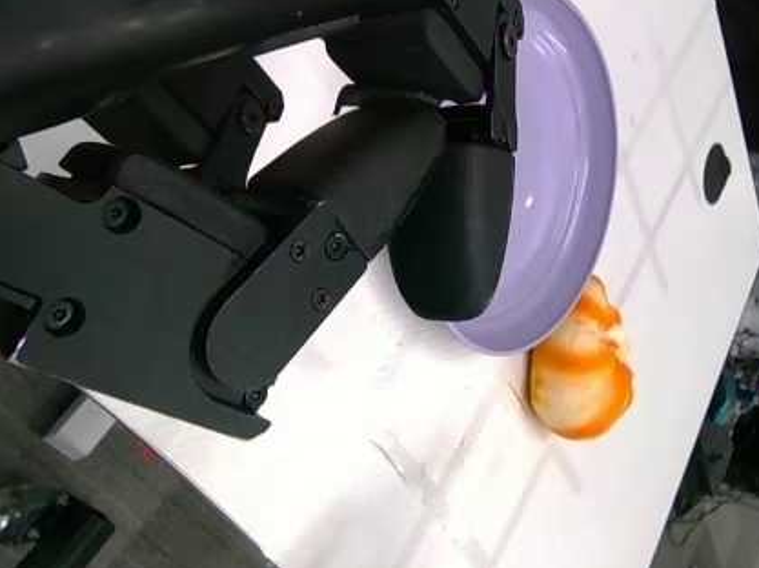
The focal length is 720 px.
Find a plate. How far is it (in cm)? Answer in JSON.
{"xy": [565, 104], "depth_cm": 46.0}
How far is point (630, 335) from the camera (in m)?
0.592
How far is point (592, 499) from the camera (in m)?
0.566
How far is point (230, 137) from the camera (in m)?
0.119
